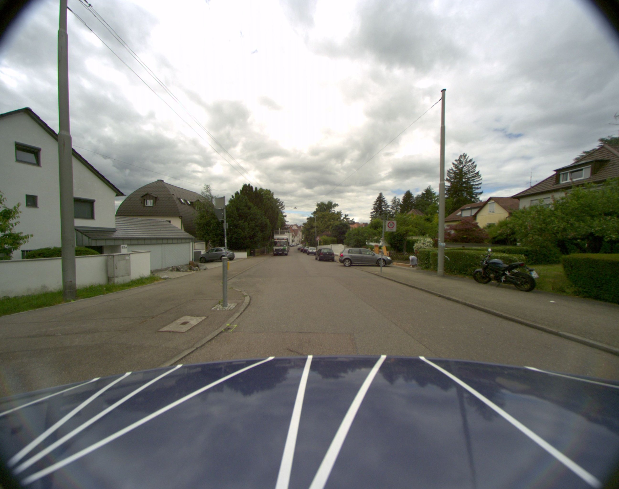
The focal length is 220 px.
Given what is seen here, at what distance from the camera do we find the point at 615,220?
8.27 metres

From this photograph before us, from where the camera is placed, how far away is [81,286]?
24.1 ft

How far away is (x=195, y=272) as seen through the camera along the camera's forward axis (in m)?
12.5

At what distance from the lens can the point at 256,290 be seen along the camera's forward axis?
8.11 m

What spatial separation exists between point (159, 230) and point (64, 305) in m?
15.7

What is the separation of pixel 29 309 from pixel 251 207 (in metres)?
25.5

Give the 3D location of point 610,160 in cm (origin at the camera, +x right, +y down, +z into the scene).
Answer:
(2733, -790, 1985)

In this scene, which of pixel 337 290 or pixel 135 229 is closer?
pixel 337 290

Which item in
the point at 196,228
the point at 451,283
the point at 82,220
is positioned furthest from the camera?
the point at 196,228

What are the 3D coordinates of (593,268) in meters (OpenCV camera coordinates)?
(7.49, 0.58, 5.75)

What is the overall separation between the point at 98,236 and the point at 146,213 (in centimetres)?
1777

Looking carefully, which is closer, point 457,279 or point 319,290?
point 319,290

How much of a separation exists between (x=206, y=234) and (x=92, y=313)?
24.5 m

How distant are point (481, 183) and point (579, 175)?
1837 inches

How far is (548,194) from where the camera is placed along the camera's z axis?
77.2 ft

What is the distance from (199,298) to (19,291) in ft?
16.1

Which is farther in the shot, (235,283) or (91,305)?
(235,283)

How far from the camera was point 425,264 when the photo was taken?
1394cm

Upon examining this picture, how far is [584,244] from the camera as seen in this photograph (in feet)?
25.7

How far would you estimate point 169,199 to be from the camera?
28934 millimetres

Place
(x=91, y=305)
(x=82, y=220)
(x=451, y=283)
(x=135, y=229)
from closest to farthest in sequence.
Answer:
1. (x=91, y=305)
2. (x=451, y=283)
3. (x=82, y=220)
4. (x=135, y=229)

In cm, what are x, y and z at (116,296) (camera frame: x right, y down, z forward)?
(-619, 159, 694)

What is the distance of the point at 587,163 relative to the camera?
806 inches
